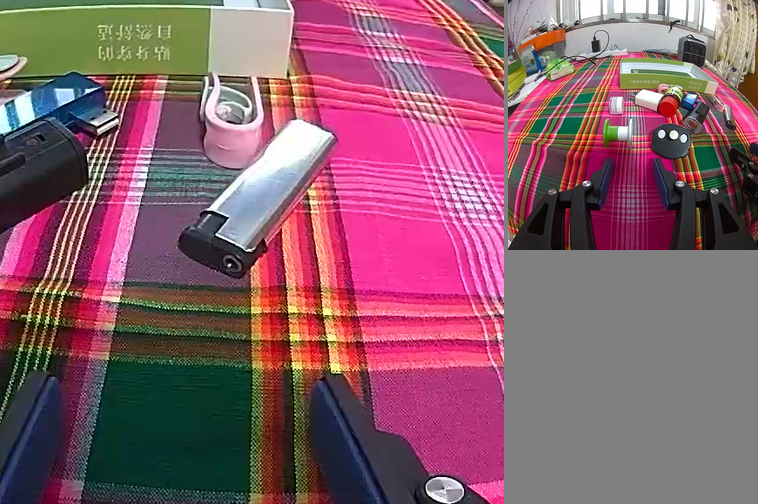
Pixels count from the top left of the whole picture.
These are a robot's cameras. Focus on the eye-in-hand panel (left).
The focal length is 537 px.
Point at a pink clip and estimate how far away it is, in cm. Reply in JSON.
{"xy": [230, 126], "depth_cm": 18.0}
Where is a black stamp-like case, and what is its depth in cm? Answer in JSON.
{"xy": [4, 191], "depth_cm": 15.7}
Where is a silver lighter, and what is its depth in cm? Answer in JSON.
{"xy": [260, 199], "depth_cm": 16.4}
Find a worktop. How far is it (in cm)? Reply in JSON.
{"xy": [491, 226], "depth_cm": 17.1}
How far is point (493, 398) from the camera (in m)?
0.122
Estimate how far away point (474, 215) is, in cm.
17.5
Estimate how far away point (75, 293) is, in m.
0.148
